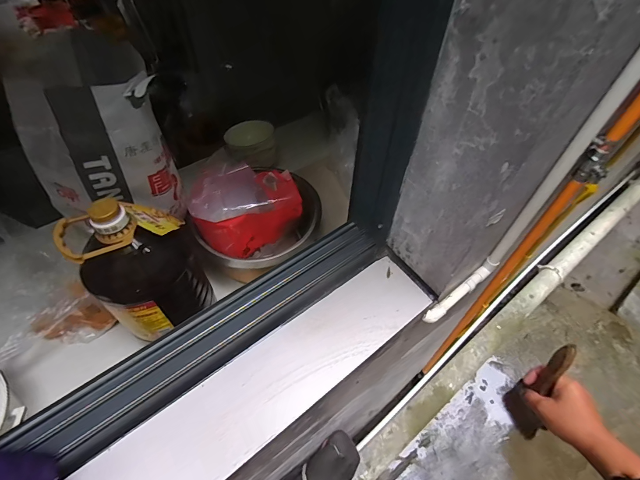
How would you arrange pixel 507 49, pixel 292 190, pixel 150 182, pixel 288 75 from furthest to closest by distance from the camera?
1. pixel 288 75
2. pixel 292 190
3. pixel 150 182
4. pixel 507 49

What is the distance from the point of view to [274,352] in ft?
1.76

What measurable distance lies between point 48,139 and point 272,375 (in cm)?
49.3

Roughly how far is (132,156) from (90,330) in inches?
16.17

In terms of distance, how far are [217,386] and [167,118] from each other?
1989 mm

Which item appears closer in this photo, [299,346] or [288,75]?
[299,346]

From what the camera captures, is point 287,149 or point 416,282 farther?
point 287,149

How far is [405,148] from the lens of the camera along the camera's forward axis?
49.3 cm

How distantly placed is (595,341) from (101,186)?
2.52m

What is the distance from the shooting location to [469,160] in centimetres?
42.6

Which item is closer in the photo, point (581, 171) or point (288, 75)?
point (581, 171)

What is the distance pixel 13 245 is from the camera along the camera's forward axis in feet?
2.12

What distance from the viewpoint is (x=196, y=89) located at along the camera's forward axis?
2.03m

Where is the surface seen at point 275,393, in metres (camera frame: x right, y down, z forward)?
(-0.067, 0.234, 0.513)

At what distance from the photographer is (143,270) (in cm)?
54.4

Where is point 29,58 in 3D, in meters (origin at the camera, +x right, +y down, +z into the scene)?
(-0.438, -0.274, 0.506)

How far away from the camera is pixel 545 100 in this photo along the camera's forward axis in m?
0.32

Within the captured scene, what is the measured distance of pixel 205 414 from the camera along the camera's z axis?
0.50 meters

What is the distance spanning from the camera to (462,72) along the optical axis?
1.230 ft

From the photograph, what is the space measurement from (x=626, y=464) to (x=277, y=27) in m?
1.25

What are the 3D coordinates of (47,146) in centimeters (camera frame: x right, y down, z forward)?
(-41.2, -14.2, 50.8)

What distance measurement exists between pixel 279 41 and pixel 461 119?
0.89 meters

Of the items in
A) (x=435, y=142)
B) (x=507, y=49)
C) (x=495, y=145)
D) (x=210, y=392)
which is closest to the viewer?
(x=507, y=49)
